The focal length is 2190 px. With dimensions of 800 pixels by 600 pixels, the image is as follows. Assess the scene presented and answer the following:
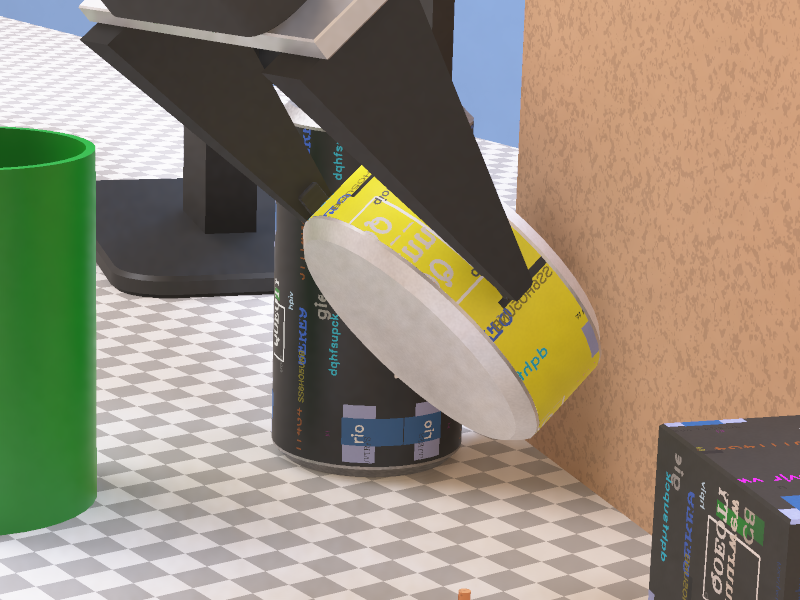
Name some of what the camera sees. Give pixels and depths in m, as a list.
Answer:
- can (452,312): 0.558 m

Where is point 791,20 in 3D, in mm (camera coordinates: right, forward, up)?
(106, 592, 76)

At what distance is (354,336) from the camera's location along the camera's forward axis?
0.72 meters

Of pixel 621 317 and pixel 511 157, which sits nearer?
pixel 621 317

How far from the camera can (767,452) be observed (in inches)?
20.34

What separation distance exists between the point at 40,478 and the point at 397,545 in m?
0.11

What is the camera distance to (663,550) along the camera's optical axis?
538 millimetres

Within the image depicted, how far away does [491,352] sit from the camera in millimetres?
561

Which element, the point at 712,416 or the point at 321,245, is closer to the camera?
the point at 321,245

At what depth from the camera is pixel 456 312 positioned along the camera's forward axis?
1.829 ft

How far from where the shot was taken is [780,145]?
0.60 meters

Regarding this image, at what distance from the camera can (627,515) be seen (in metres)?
0.70

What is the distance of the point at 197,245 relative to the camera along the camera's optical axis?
101.8 cm

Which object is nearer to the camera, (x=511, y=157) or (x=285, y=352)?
(x=285, y=352)

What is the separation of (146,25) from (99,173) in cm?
66.6

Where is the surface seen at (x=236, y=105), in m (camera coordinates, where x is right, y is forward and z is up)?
(-0.045, 0.607, 0.054)

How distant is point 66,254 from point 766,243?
0.21 m

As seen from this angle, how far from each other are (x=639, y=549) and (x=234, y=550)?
0.12 m
